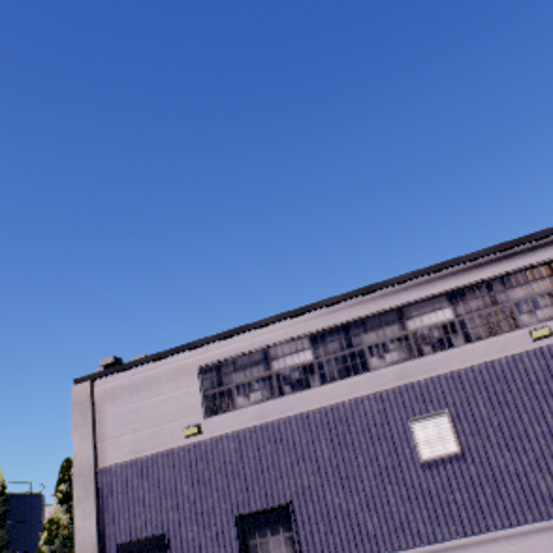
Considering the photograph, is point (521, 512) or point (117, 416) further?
point (117, 416)

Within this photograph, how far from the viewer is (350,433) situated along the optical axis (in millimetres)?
15737

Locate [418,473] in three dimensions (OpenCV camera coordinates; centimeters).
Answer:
(334, 456, 1492)

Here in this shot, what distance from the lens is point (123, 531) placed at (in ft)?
56.2

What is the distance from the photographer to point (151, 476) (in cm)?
1730

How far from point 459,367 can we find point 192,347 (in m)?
7.46

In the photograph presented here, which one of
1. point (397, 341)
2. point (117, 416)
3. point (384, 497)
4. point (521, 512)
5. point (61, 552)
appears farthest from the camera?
point (61, 552)

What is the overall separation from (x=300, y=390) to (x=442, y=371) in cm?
380

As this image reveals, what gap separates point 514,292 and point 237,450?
8280 millimetres

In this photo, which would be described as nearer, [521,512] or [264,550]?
[521,512]

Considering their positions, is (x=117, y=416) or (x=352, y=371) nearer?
(x=352, y=371)

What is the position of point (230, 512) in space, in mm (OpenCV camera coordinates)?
(-1188, 5943, 16242)

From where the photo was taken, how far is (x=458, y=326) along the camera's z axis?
15.7 m

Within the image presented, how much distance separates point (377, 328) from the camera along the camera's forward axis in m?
16.4

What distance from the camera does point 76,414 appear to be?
18556mm

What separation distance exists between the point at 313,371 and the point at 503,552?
588 centimetres

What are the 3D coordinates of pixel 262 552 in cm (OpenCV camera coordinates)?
(-36, 671, 1583)

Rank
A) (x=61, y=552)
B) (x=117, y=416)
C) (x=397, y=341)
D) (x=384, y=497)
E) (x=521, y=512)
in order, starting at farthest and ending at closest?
(x=61, y=552), (x=117, y=416), (x=397, y=341), (x=384, y=497), (x=521, y=512)

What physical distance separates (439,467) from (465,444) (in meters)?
0.81

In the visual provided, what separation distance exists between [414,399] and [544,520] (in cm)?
361

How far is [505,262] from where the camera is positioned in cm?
1560

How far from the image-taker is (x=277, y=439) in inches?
644

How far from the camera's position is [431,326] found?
1594cm
